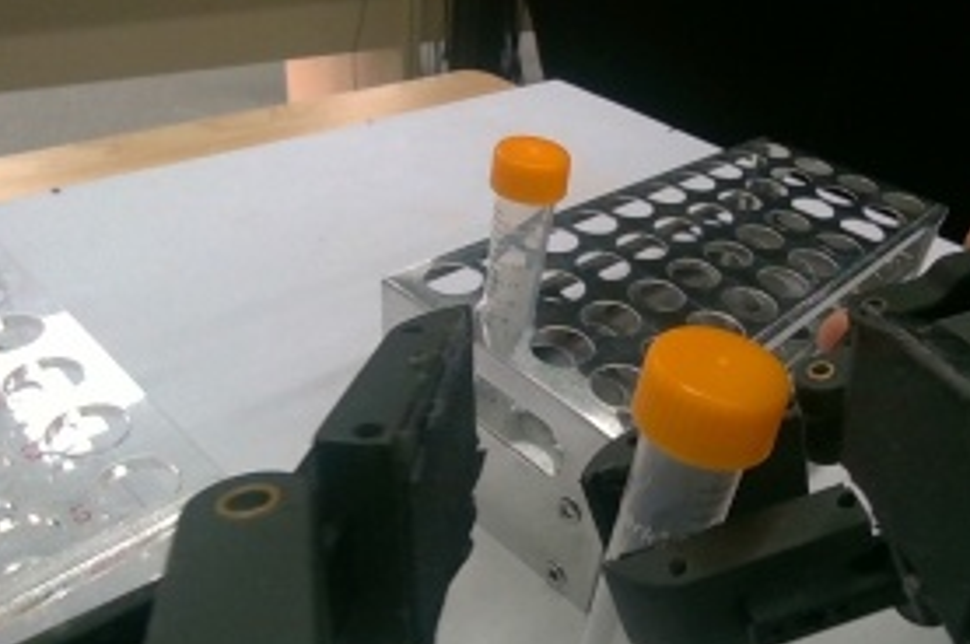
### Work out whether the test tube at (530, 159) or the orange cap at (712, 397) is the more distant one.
The test tube

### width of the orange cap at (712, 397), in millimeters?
20 mm

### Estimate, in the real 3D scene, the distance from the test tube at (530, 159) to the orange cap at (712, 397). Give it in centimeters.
11.8 cm

